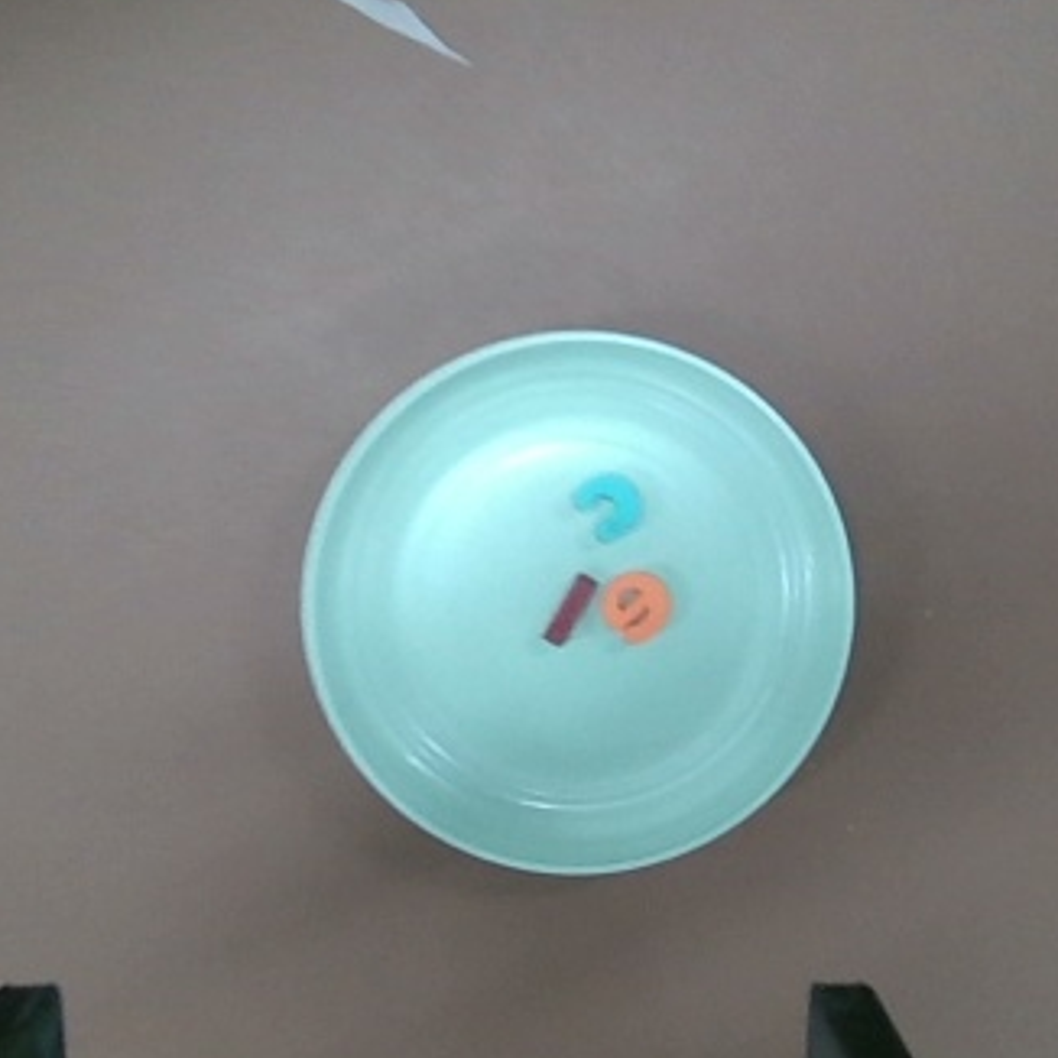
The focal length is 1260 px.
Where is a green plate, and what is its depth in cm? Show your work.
Position in the image: (585, 751)
Edges: (303, 603), (855, 603)
Size in the image = 855 − 303 = 552 px
Real size ≈ 19.8 cm
Distance = focal length × real size / size in the image = 1260 × 19.8 / 552 = 45.2 cm
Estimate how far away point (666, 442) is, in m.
0.462
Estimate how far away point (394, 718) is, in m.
0.465
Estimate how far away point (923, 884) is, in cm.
48.7
